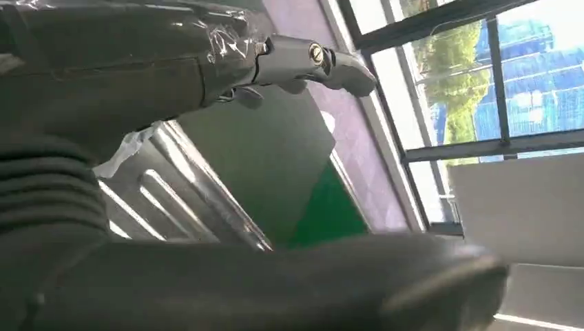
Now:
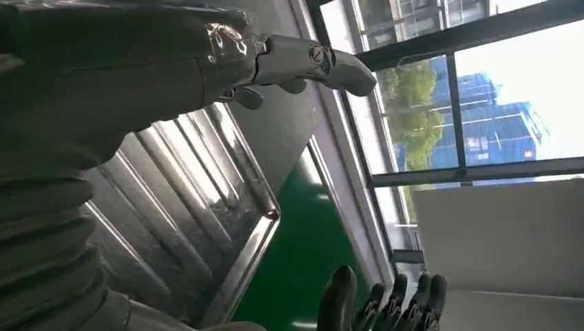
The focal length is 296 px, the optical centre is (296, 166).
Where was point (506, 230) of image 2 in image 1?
[555, 203]
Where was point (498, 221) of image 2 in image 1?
[546, 194]
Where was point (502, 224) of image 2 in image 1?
[550, 197]
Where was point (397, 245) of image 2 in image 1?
[436, 217]
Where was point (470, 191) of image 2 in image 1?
[513, 164]
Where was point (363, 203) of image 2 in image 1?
[397, 178]
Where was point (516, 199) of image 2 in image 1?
[568, 171]
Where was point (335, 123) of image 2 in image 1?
[365, 101]
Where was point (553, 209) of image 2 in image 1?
out of view
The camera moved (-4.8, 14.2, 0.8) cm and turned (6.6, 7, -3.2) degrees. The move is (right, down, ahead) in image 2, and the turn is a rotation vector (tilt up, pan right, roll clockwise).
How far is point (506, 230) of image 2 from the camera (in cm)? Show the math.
Match in image 1: (555, 203)
Lens distortion: small
With the camera's turn undone = (555, 203) rotated by (-6.6, -7, 3.2) degrees = (499, 246)
Disparity in y = 246 - 230 = 16 px
Pixels from centre = 246 - 166 = 80 px
Depth = (focal length * move down - pixels from centre * move ahead) / disparity = (296 * 14.2 - 80 * 0.8) / 16 = (4203.2 - 64) / 16 = 4139.2 / 16 = 258.7 cm
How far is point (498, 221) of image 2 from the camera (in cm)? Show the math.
Match in image 1: (546, 194)
Lens distortion: small
With the camera's turn undone = (546, 194) rotated by (-6.6, -7, 3.2) degrees = (491, 237)
Disparity in y = 237 - 221 = 16 px
Pixels from centre = 237 - 166 = 71 px
Depth = (focal length * move down - pixels from centre * move ahead) / disparity = (296 * 14.2 - 71 * 0.8) / 16 = (4203.2 - 56.8) / 16 = 4146.4 / 16 = 259.1 cm
